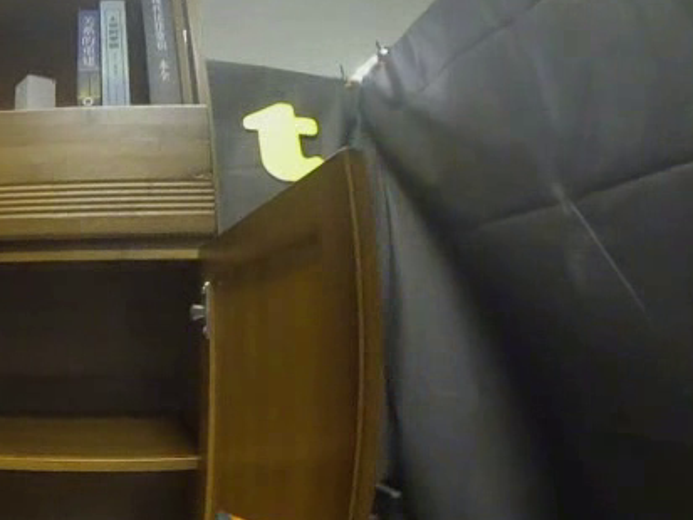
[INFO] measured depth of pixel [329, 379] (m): 0.252
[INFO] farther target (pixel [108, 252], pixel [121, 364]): pixel [121, 364]
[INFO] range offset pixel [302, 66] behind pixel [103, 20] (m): 0.932
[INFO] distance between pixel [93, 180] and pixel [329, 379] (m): 0.332
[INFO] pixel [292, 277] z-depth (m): 0.299
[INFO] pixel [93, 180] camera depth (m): 0.450
